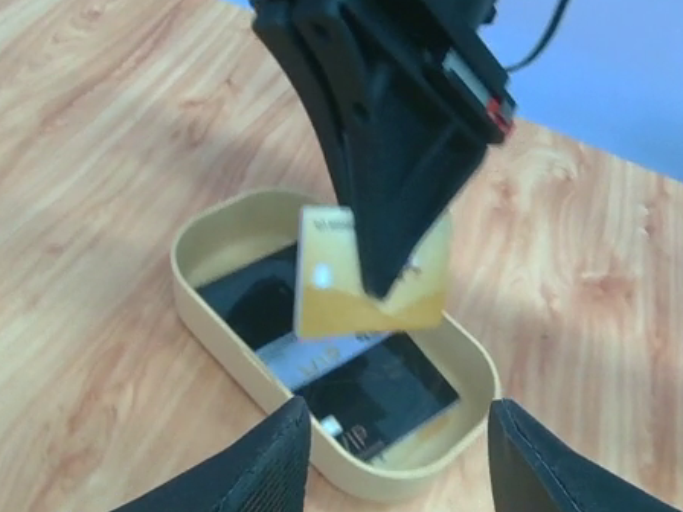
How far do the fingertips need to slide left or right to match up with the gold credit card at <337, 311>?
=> left by 2.8 centimetres
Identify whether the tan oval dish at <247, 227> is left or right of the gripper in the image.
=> left
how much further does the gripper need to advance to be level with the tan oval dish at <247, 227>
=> 21.3 centimetres
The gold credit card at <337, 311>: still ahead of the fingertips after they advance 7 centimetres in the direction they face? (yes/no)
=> yes
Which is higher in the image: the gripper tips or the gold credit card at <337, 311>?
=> the gold credit card at <337, 311>
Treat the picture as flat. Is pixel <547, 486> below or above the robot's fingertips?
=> below
